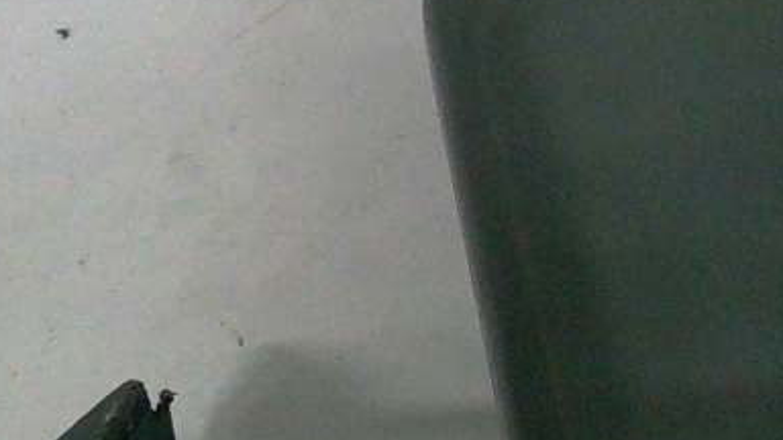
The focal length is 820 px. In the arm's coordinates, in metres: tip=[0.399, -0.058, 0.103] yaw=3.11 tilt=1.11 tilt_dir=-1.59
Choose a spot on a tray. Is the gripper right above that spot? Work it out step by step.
Tray: at (741, 68)
Going straight down, the gripper lands at: (479, 419)
Gap right in the picture ≈ 0.048 m
Gap up in the picture ≈ 0.059 m
Picture right, in the arm's axes = (cos(yaw), sin(yaw)) = (cos(3.11), sin(3.11)) = (-1.000, 0.032)
Picture up, in the arm's axes = (-sin(yaw), cos(yaw)) = (-0.032, -1.000)
Move = gap right × picture right + gap up × picture up = 0.048 × (-1.000, 0.032) + 0.059 × (-0.032, -1.000) = (-0.050, -0.057) m
New position = tip + move = (0.399, -0.058) + (-0.050, -0.057) = (0.349, -0.115) m
Distance to move = √((-0.050)² + (-0.057)²) = 0.076 m
Lined up (within 0.02 m)? 0.076 ≥ 0.02, so no
